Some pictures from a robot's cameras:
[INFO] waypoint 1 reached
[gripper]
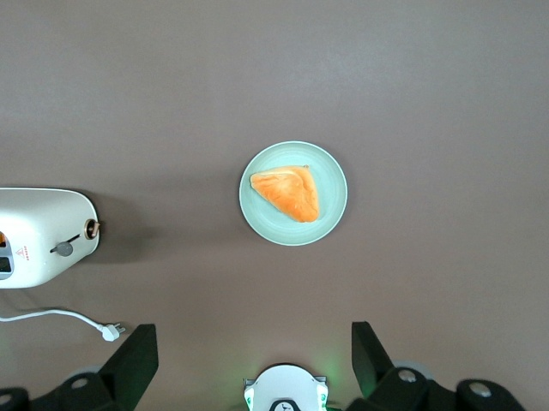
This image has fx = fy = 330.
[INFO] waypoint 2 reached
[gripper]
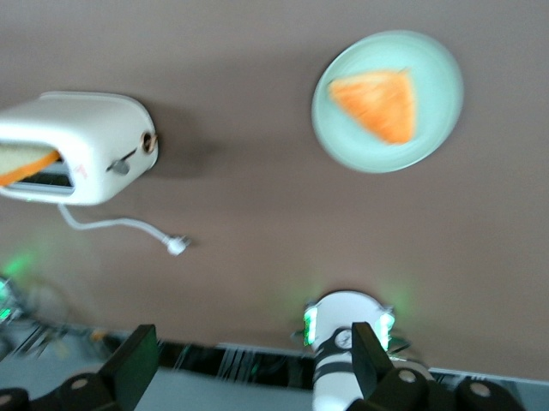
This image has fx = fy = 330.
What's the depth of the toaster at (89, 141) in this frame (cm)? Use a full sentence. Measured from the camera, the toaster at (89, 141) is 45.0 cm away.
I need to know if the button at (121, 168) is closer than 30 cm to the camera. nope
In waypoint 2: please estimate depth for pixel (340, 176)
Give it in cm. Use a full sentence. Seen from the camera, pixel (340, 176) lies at a depth of 57.0 cm.
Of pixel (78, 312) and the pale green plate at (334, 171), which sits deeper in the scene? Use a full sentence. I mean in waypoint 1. When pixel (78, 312) and the pale green plate at (334, 171) are compared by camera distance, the farther is pixel (78, 312).
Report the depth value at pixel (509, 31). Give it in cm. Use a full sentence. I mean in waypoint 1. Seen from the camera, pixel (509, 31) lies at a depth of 55.7 cm.
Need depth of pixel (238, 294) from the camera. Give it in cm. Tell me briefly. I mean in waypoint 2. The camera sees pixel (238, 294) at a depth of 78.2 cm.
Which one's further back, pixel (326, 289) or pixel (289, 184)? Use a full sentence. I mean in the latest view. Of pixel (326, 289) and pixel (289, 184), the one farther from the camera is pixel (326, 289).
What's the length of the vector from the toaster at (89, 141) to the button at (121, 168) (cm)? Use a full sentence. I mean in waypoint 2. The real-world distance between the toaster at (89, 141) and the button at (121, 168) is approximately 5.3 cm.
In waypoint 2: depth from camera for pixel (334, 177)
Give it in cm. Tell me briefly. The camera sees pixel (334, 177) at a depth of 57.3 cm.
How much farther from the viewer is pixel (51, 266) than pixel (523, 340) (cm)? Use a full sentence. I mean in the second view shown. The distance from the camera to pixel (51, 266) exceeds that to pixel (523, 340) by 18.9 cm.
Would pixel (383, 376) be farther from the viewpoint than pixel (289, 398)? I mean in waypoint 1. nope
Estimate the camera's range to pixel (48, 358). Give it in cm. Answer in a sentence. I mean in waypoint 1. The distance from the camera to pixel (48, 358) comes out to 74.0 cm.
